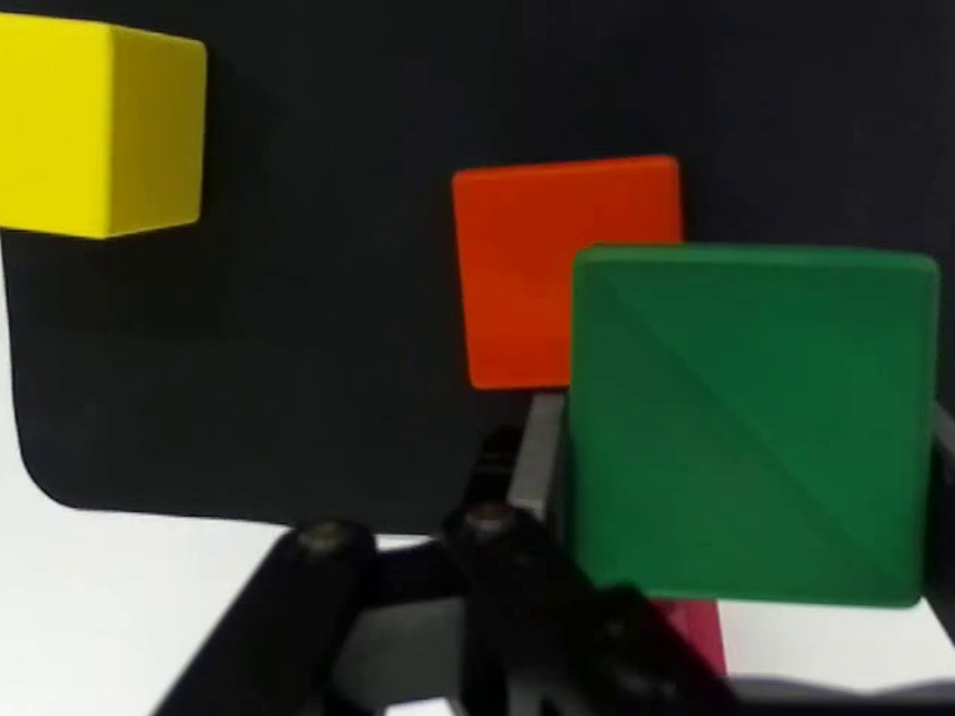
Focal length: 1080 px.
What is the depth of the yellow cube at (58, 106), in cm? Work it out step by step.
Physical size ≈ 4.9 cm
Opposite edges: (51, 234), (64, 19)
Size in pixels = √((64 − 51)² + (234 − 19)²) = 215 px
Distance = focal length × physical size ÷ size in pixels = 1080 × 4.9 ÷ 215 = 24.6 cm
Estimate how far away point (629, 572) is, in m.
0.159
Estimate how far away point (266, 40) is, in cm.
29.1
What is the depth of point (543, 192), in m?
0.233
